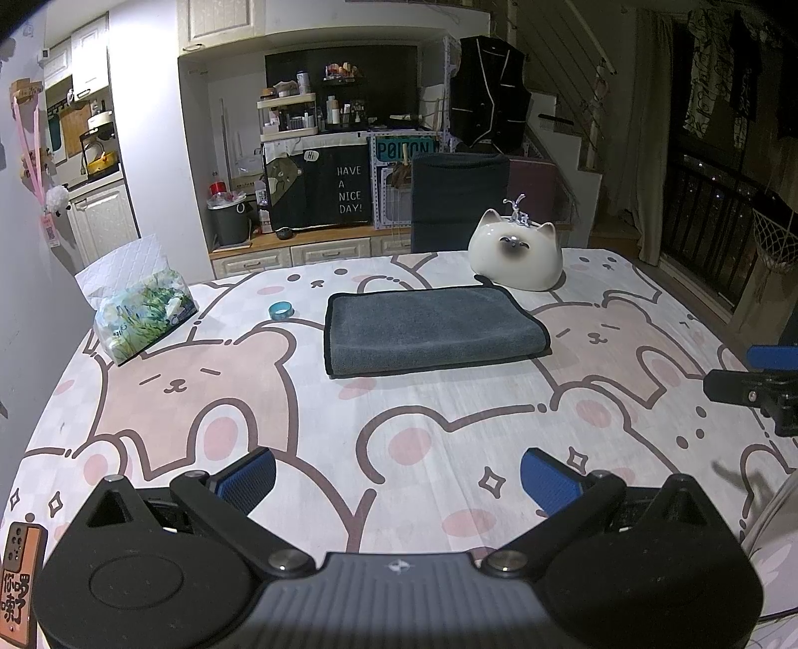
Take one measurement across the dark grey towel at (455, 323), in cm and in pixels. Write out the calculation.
Actual size ≈ 29.6 cm
Opposite edges: (323, 339), (531, 314)
Apparent size = √((531 − 323)² + (339 − 314)²) = 209 px
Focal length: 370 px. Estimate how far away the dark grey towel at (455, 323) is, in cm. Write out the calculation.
Depth = focal length × actual size ÷ apparent size = 370 × 29.6 ÷ 209 = 52.4 cm
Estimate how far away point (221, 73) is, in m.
1.583
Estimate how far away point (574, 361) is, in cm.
47.3
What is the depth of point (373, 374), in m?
0.455
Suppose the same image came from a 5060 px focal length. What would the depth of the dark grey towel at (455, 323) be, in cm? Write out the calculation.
Depth = focal length × actual size ÷ apparent size = 5060 × 29.6 ÷ 209 = 716.6 cm
